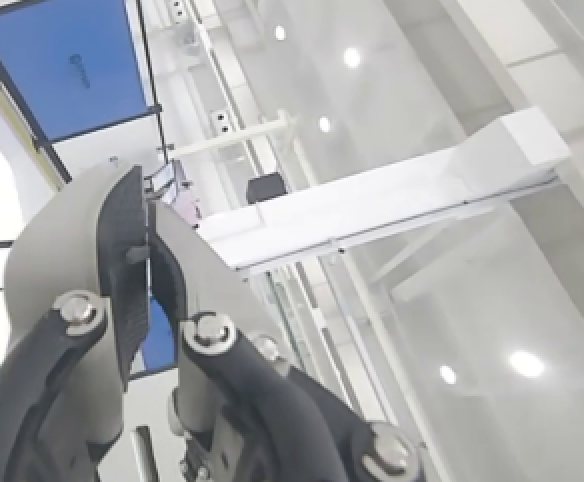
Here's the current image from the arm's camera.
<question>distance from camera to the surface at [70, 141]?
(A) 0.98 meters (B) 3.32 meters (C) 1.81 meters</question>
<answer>B</answer>
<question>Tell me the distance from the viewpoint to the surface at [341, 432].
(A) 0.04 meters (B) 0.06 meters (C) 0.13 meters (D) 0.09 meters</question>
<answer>D</answer>
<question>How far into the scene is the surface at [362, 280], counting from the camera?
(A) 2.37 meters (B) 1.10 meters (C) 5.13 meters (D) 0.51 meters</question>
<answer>C</answer>
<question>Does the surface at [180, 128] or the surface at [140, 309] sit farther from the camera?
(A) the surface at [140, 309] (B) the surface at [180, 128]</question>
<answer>B</answer>
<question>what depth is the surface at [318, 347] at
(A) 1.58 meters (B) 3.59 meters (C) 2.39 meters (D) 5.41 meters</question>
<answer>D</answer>
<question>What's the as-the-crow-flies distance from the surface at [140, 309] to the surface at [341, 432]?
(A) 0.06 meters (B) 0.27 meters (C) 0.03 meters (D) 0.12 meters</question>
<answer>A</answer>
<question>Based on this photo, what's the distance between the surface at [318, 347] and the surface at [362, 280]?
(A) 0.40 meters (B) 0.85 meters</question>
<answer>B</answer>
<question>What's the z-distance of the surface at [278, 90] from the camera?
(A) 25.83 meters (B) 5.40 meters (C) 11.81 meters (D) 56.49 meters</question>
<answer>B</answer>
